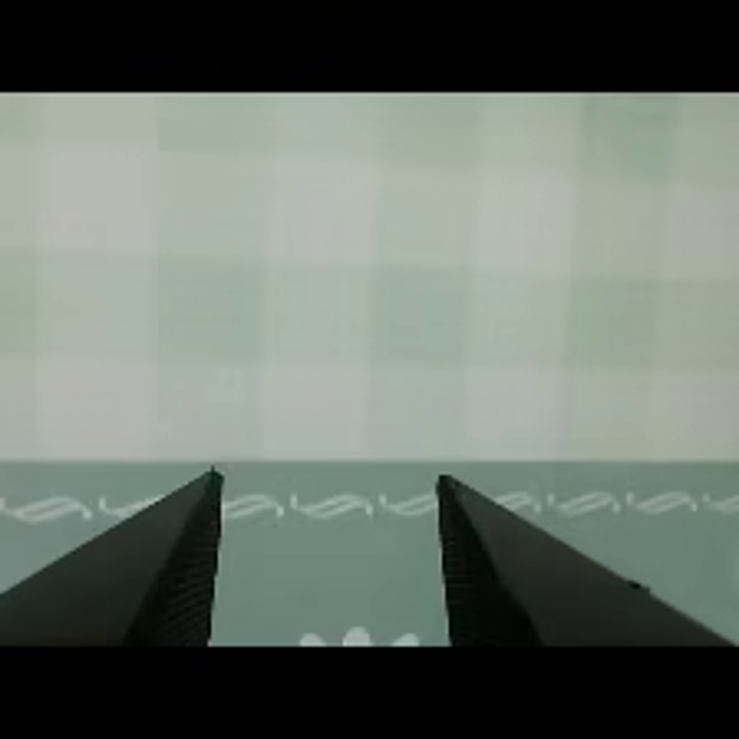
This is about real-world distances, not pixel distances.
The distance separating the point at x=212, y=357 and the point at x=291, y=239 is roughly 5.2 cm.
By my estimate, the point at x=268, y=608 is 30.4 cm from the camera.
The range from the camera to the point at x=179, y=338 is 28.3 cm.
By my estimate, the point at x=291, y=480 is 29.8 cm from the camera.
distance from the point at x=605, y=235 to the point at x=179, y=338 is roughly 16.7 cm
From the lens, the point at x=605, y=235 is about 30.8 cm away.
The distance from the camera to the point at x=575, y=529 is 32.3 cm.
